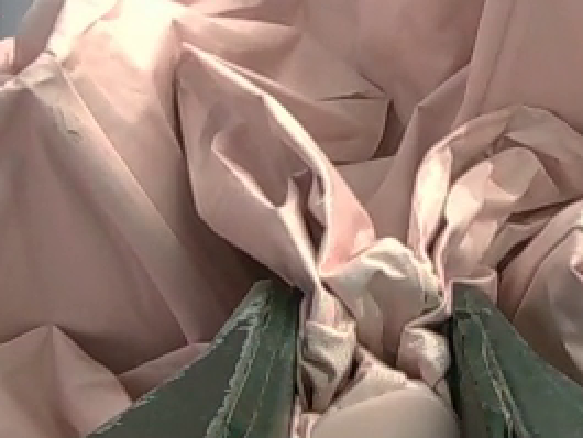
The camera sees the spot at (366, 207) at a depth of 0.151 metres.
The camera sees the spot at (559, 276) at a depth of 0.143 metres.
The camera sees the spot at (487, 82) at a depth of 0.165 metres.
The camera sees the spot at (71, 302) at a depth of 0.174 metres.
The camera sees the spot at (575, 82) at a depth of 0.163 metres.
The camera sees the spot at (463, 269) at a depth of 0.145 metres.
